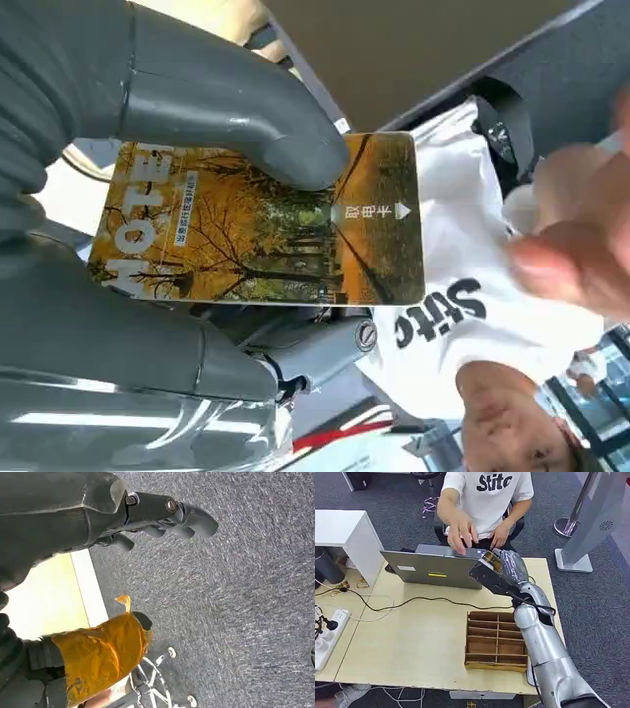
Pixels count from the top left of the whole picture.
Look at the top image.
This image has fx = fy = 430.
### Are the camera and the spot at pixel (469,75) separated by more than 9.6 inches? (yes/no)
No.

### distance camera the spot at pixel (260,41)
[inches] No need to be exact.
17

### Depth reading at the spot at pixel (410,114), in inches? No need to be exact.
8

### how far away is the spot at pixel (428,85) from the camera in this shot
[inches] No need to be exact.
8

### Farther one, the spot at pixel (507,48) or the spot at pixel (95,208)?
spot at pixel (95,208)

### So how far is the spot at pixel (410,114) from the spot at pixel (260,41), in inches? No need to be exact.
11

